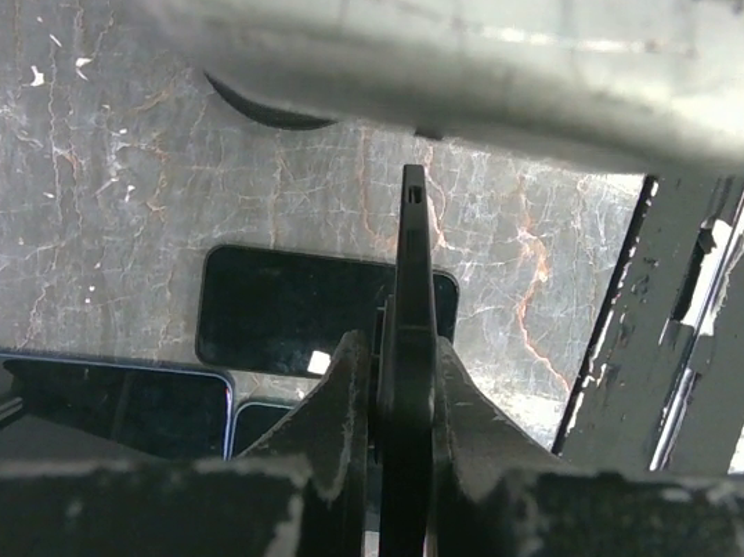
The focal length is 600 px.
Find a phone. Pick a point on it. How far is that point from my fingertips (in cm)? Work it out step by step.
Where the fingertips would meet: pixel (406, 338), depth ≈ 14.9 cm
Phone: pixel (285, 299), depth ≈ 34.3 cm
Ahead = object depth − fingertip depth = 34.3 − 14.9 = 19.4 cm
Right of the fingertips ≈ -7.2 cm
Down from the fingertips ≈ 0.2 cm
Straight-line distance = √(ahead² + right² + down²) = √(19.4² + (-7.2)² + 0.2²) = 20.7 cm
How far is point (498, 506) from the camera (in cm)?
3.4
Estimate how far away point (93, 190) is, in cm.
33.1
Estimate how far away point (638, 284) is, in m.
0.375
